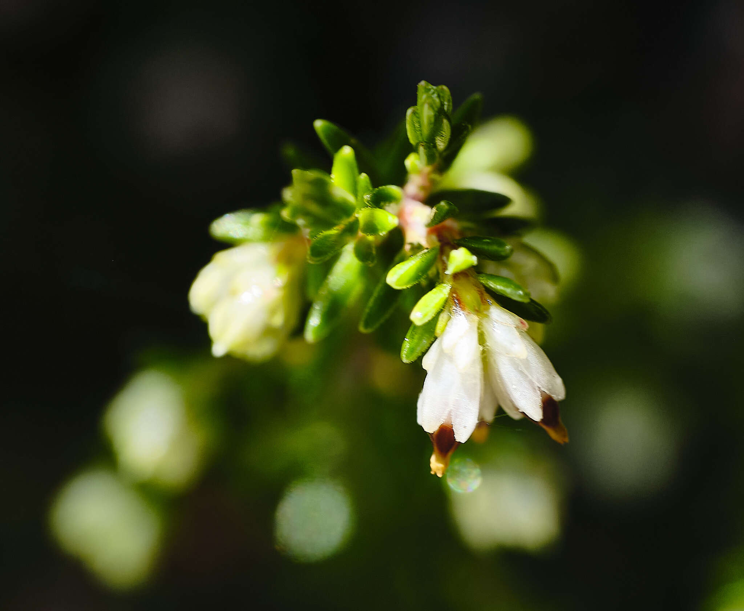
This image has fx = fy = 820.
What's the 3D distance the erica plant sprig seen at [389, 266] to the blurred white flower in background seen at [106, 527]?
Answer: 2.1 cm
